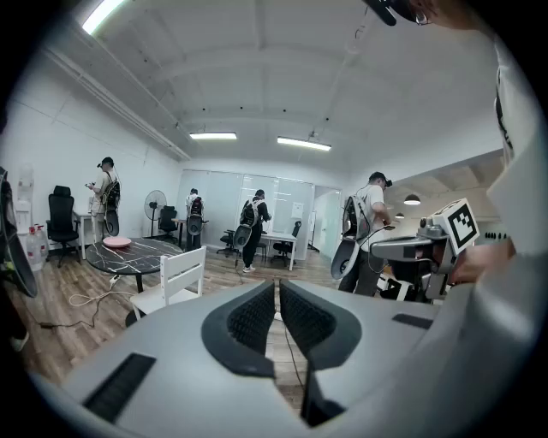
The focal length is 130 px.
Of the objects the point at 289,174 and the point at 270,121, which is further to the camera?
the point at 289,174

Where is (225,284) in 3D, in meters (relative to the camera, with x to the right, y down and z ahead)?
(-0.764, 1.036, 1.809)

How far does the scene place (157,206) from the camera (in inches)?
105.18

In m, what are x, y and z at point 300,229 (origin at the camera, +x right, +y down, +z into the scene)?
(0.765, 0.341, 3.717)

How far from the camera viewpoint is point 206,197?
12.011ft

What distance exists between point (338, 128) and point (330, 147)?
0.931 metres

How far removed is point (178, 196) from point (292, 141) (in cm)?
381.3

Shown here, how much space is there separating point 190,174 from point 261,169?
7.717ft

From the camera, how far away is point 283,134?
3317 millimetres

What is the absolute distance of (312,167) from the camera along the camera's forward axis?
3.779 metres

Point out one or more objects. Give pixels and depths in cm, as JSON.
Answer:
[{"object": "pedestal fan", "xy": [155, 204], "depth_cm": 260.3}]

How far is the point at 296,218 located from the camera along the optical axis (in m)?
3.723

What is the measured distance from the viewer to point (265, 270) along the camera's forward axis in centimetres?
260.1

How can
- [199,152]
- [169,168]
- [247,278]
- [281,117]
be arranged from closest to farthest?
[247,278] → [281,117] → [169,168] → [199,152]

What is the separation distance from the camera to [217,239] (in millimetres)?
3642

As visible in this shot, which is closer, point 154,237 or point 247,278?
point 247,278

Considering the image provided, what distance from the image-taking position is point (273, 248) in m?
3.561

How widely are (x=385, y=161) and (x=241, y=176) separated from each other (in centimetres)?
385.2
